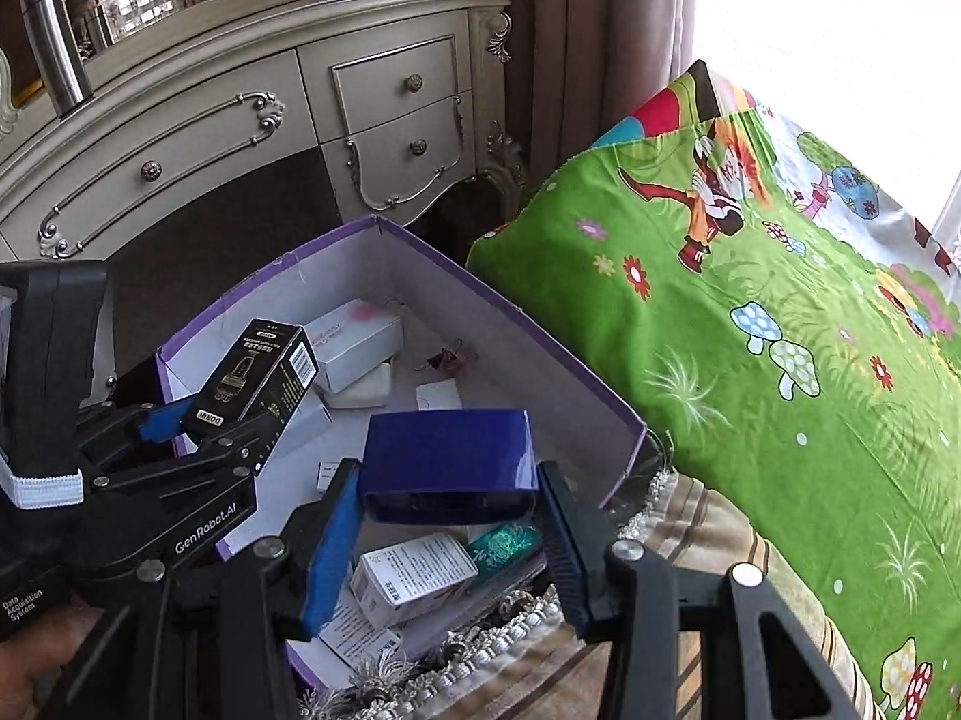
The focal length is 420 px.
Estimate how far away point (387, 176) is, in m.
0.592
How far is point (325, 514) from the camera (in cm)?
8.6
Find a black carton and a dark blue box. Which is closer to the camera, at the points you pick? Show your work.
Black carton: pixel (267, 369), depth ≈ 20.9 cm
Dark blue box: pixel (434, 468), depth ≈ 10.6 cm
Depths: 10.6 < 20.9
Answer: dark blue box
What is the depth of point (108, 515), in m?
0.096
